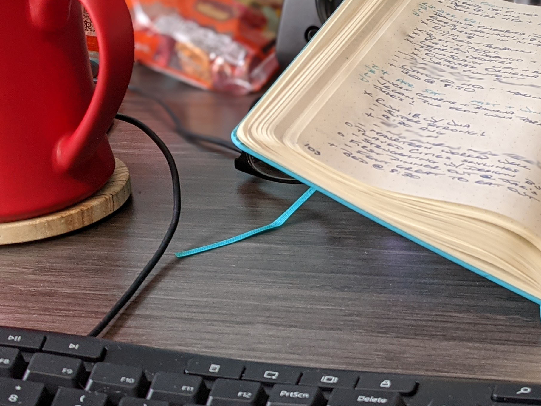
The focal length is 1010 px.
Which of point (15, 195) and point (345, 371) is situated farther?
point (15, 195)

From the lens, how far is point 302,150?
1.59ft

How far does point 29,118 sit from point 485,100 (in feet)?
0.80

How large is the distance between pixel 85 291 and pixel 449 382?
8.5 inches

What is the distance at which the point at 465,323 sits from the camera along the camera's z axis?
1.53 feet

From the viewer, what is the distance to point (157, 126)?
0.72 metres

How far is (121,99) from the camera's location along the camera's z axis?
1.80 ft

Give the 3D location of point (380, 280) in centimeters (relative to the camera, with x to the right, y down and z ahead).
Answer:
(6, 4, 51)

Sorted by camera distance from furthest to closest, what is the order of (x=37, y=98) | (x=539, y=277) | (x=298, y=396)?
1. (x=37, y=98)
2. (x=539, y=277)
3. (x=298, y=396)

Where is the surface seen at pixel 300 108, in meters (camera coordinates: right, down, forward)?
(0.02, -0.05, 0.52)

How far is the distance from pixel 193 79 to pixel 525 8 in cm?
28

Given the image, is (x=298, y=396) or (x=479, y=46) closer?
(x=298, y=396)

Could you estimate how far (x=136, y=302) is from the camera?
1.69 feet

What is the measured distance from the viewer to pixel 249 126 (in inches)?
19.6

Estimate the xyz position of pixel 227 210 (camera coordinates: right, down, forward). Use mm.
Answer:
(-26, 5, 604)

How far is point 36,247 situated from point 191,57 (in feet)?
0.88

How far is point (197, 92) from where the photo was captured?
0.79 metres

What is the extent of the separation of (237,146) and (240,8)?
251 millimetres

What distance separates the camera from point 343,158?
49 cm

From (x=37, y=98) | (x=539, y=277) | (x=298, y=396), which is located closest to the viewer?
(x=298, y=396)

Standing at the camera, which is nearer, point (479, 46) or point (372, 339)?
point (372, 339)

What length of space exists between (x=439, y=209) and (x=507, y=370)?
8 centimetres

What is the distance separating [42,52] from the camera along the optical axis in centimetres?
55
